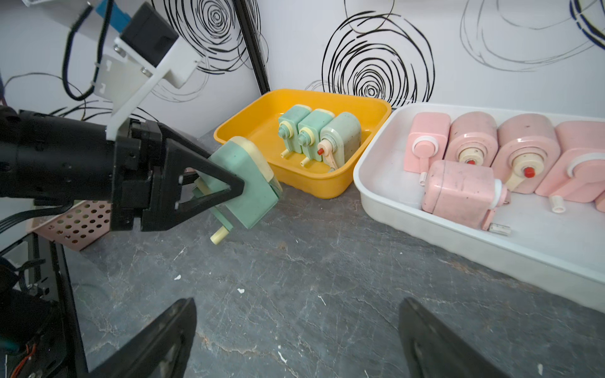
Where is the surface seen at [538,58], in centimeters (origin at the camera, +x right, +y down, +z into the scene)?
(42.4, -21.2, 36.9)

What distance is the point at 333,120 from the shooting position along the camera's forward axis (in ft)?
1.261

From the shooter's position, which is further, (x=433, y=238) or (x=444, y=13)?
(x=444, y=13)

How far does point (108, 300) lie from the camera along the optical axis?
34.0cm

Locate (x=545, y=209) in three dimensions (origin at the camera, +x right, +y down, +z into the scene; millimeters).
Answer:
(335, 26, 282)

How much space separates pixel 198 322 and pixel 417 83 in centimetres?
63.1

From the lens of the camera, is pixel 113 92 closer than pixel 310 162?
Yes

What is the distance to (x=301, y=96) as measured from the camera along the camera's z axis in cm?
56.0

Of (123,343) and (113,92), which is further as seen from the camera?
(123,343)

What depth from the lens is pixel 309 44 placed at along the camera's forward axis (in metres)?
0.643

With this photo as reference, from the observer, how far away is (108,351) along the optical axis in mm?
287

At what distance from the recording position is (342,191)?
366 mm

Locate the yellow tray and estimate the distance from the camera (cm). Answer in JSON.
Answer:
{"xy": [330, 191], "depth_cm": 35.4}

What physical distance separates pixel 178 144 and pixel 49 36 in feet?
1.882

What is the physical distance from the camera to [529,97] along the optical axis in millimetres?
399

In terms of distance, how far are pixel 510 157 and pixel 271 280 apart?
1.162 ft

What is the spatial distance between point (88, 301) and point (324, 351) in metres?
0.389

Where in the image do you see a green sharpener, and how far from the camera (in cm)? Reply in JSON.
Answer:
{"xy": [249, 163], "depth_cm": 22.1}

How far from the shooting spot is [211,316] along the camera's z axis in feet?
0.948
